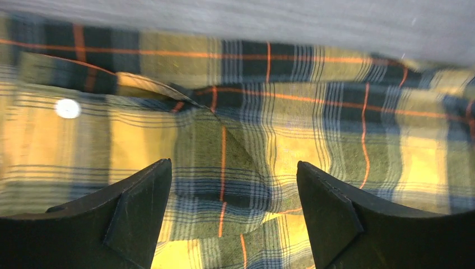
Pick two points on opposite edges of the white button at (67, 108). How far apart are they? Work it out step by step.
True span ≈ 1.2 cm
Edges: (67, 98), (67, 118)
Span in the image = 118 - 98 = 20 px
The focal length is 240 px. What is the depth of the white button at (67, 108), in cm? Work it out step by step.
Depth = focal length * true span / span in the image = 240 * 1.2 / 20 = 14.4 cm
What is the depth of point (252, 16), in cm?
20.1
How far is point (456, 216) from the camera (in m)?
0.04
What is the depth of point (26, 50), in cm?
14.5
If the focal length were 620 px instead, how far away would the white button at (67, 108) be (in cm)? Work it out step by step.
Depth = focal length * true span / span in the image = 620 * 1.2 / 20 = 37.2 cm
